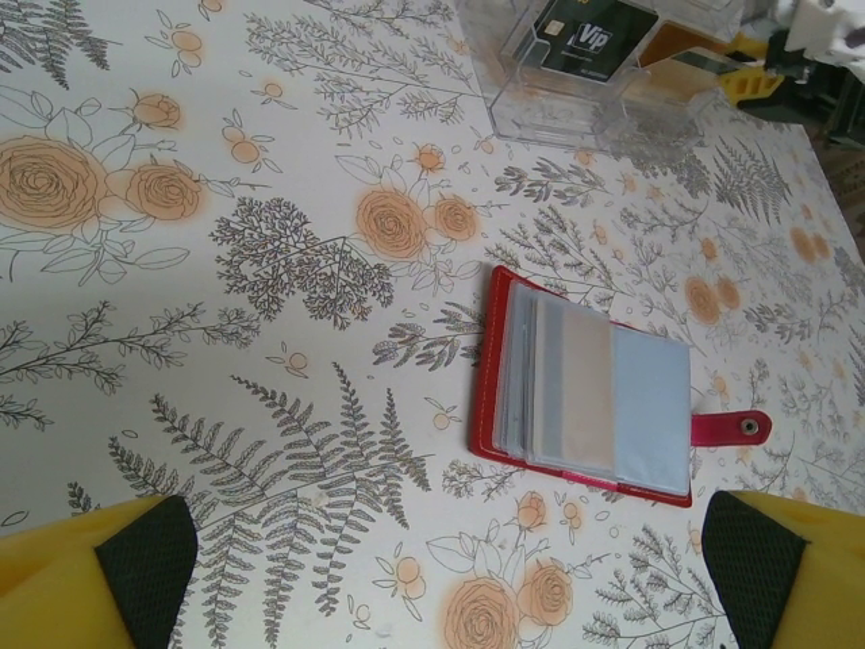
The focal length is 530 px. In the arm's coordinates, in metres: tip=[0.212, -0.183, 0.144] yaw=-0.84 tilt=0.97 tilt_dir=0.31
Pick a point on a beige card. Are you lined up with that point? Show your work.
Beige card: pixel (588, 394)
Where the gripper would land if lowered straight down: (266, 535)
Offset right in the image ≈ 0.163 m
Offset up in the image ≈ 0.073 m
Image right, in the arm's axes = (cos(yaw), sin(yaw)) = (cos(-0.84), sin(-0.84)) = (0.667, -0.745)
Image up, in the arm's axes = (-sin(yaw), cos(yaw)) = (0.745, 0.667)
Move = offset right · image right + offset up · image up = 0.163 · (0.667, -0.745) + 0.073 · (0.745, 0.667) = (0.163, -0.073) m
New position = tip + move = (0.212, -0.183) + (0.163, -0.073) = (0.375, -0.256) m
Length of the move = √(0.163² + (-0.073)²) = 0.179 m
Lined up (within 0.02 m)? 0.179 ≥ 0.02, so no
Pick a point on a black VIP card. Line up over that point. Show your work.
Black VIP card: pixel (588, 37)
Where the gripper would land if lowered straight down: (266, 535)
Offset right in the image ≈ 0.152 m
Offset up in the image ≈ 0.294 m
Image right, in the arm's axes = (cos(yaw), sin(yaw)) = (cos(-0.84), sin(-0.84)) = (0.667, -0.745)
Image up, in the arm's axes = (-sin(yaw), cos(yaw)) = (0.745, 0.667)
Move = offset right · image right + offset up · image up = 0.152 · (0.667, -0.745) + 0.294 · (0.745, 0.667) = (0.320, 0.083) m
New position = tip + move = (0.212, -0.183) + (0.320, 0.083) = (0.532, -0.100) m
Length of the move = √(0.320² + 0.083²) = 0.331 m
Already lined up (within 0.02 m)? 0.331 ≥ 0.02, so no
